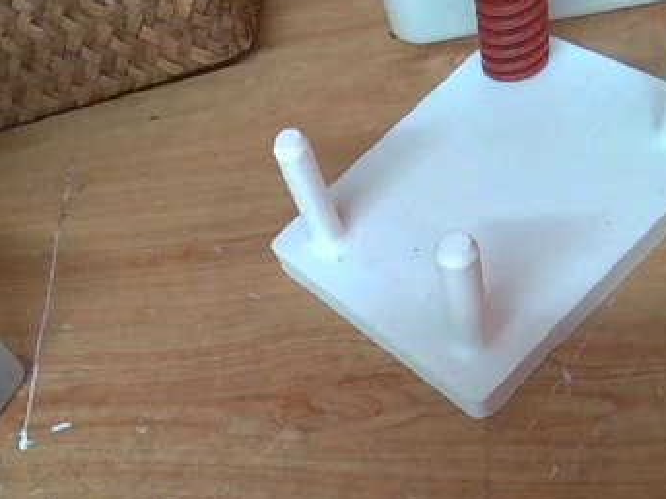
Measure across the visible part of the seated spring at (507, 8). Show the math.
Real size: about 2.8 cm
Edge pixels: (476, 10), (547, 7)
Apparent size = sqrt((547 - 476)^2 + (10 - 7)^2) = 71 px
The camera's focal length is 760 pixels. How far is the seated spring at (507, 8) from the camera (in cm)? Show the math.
Depth = focal length * real size / apparent size = 760 * 2.8 / 71 = 30.0 cm
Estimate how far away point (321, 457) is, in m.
0.293
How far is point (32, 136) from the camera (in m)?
0.449
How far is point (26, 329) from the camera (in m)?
0.375
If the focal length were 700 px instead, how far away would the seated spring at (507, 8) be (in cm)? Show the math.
Depth = focal length * real size / apparent size = 700 * 2.8 / 71 = 27.6 cm
